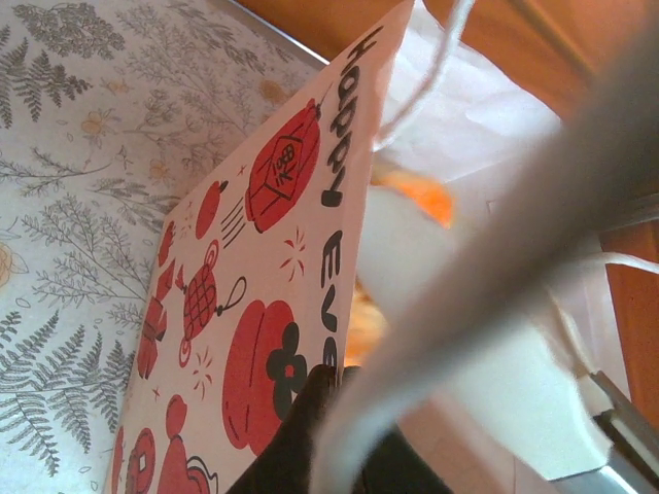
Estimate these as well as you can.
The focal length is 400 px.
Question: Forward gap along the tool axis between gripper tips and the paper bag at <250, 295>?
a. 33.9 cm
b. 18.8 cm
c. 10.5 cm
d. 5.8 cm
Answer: d.

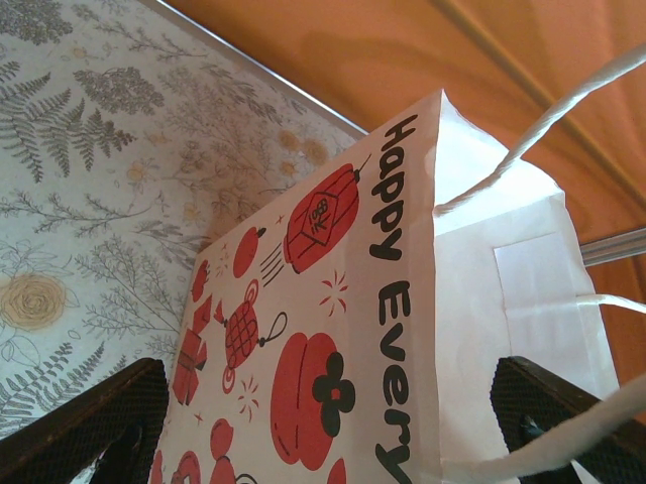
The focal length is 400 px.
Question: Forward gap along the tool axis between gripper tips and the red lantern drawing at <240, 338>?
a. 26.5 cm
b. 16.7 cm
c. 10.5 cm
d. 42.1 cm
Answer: c.

